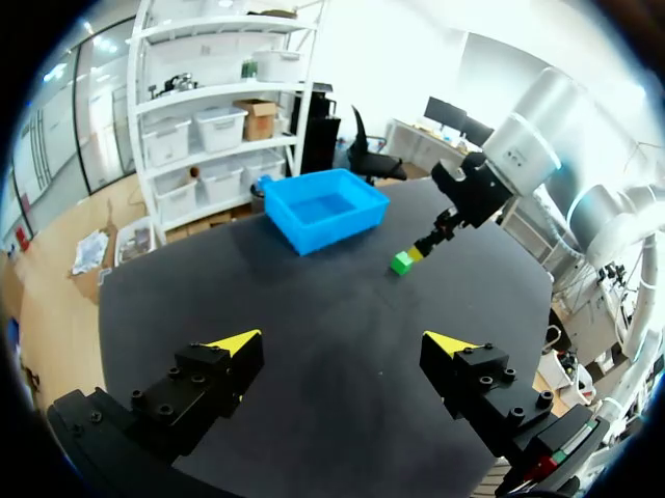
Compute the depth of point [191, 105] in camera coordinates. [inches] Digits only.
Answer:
40.6
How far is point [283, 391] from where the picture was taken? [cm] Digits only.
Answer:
22.9
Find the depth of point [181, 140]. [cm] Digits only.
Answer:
86.2
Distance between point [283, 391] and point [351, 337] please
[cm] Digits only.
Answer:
12.6
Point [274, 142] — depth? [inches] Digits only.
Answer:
51.3
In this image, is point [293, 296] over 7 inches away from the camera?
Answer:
yes
